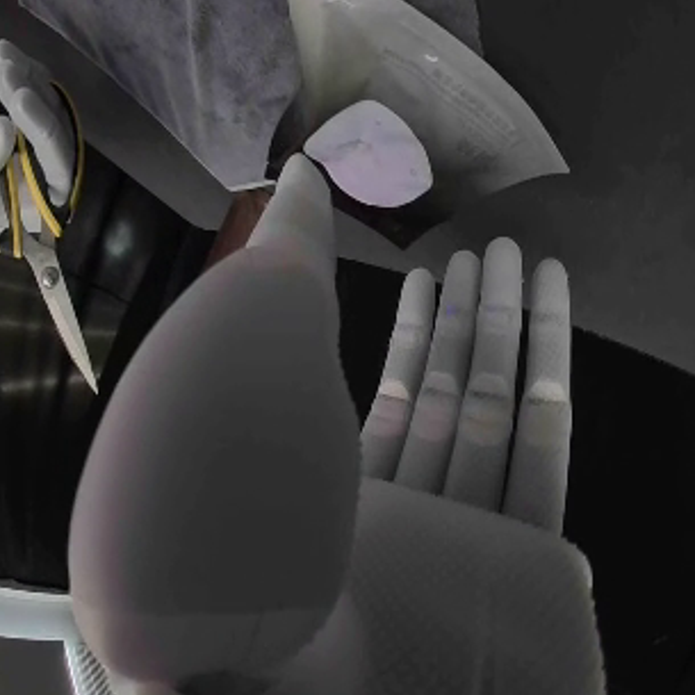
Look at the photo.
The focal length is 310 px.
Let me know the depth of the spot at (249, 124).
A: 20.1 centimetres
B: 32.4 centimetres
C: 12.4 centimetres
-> A
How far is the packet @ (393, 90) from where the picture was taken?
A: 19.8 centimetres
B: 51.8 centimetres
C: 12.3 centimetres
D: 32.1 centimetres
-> C
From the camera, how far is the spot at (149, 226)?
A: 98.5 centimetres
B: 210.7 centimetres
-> A
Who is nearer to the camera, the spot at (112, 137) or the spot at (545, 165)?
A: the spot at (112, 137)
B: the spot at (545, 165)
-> B
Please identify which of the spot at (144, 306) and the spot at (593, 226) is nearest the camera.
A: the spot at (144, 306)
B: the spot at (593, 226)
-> B
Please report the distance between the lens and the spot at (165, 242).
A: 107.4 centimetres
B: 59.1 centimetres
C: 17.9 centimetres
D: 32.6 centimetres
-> A
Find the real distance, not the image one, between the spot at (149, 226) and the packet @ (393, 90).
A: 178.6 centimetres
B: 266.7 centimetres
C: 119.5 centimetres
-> C
